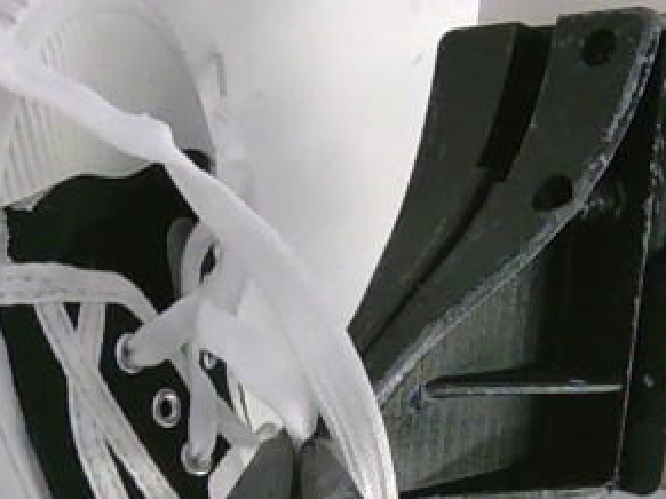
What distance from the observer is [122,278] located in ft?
0.64

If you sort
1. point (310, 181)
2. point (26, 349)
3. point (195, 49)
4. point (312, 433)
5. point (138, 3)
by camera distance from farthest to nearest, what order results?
point (310, 181), point (195, 49), point (138, 3), point (26, 349), point (312, 433)

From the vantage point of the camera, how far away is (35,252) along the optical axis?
7.04 inches

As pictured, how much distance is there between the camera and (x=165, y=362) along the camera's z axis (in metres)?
0.20

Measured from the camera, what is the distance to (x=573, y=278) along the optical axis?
0.644 feet

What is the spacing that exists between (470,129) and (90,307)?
3.54 inches

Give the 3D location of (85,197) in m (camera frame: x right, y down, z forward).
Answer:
(-0.052, -0.011, 0.191)

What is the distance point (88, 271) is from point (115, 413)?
0.03 metres

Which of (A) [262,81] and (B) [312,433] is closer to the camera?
(B) [312,433]

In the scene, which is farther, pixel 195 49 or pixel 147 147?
pixel 195 49

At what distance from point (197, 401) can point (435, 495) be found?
0.06m

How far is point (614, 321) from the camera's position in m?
0.19

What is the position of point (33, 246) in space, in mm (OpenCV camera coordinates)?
(-60, -1, 179)

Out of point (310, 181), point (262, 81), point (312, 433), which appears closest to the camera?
point (312, 433)

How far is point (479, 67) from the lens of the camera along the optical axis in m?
0.21

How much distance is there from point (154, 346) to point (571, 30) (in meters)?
0.11

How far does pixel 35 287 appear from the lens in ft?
0.58

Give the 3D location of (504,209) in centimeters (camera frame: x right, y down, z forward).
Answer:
(3.4, -0.8, 18.2)

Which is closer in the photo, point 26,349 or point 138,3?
point 26,349

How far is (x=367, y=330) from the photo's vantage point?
0.17 m

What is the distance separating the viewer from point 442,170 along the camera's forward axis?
0.20m

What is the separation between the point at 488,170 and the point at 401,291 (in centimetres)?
3.6

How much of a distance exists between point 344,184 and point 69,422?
23.6 centimetres
